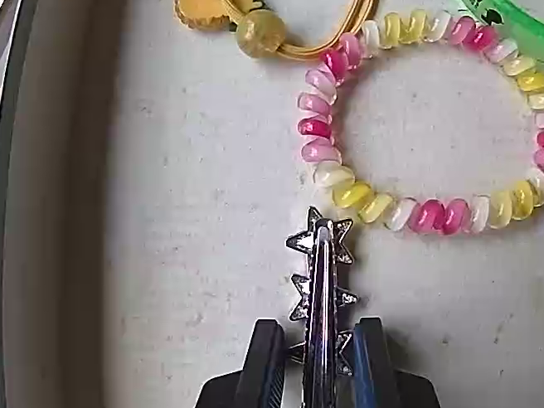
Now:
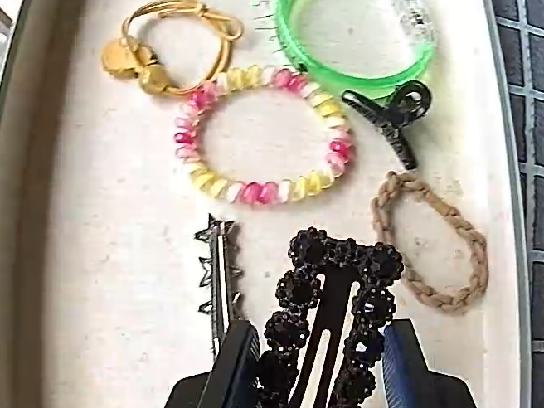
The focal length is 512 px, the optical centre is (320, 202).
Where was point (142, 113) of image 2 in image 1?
[244, 86]
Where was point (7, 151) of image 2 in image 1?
[30, 166]
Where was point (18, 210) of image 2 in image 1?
[60, 248]
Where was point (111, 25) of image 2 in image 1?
out of view
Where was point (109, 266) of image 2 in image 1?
[206, 332]
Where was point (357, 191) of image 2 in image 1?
out of view
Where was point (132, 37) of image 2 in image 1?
out of view
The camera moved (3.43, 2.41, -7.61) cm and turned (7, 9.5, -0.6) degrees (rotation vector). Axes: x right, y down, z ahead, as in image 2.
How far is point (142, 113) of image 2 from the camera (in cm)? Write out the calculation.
In image 1: (244, 86)
Lens distortion: too large to triangulate
Depth by eye ~ 21.4 cm
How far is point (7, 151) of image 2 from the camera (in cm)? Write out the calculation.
In image 1: (30, 166)
Lens distortion: too large to triangulate
Depth by eye ~ 17.9 cm
